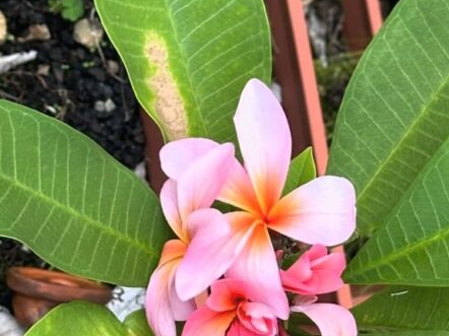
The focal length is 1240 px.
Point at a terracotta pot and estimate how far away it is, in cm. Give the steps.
Location: (49, 291)
Endpoints: (13, 292), (112, 290)
Size in the image = √((112 - 13)² + (292 - 290)²) = 99 px
Actual size ≈ 5.9 cm
Distance from the camera = focal length · actual size / size in the image = 1240 · 5.9 / 99 = 73.9 cm
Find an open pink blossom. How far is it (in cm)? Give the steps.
Location: (265, 203)
Endpoints: (239, 276), (283, 112)
Size in the image = √((283 - 239)² + (276 - 112)²) = 170 px
Actual size ≈ 7.4 cm
Distance from the camera = focal length · actual size / size in the image = 1240 · 7.4 / 170 = 54.0 cm
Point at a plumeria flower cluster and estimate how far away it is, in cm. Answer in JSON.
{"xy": [256, 274], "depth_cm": 52.5}
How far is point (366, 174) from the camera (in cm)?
60.5
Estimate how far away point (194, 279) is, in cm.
51.1
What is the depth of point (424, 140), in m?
0.598
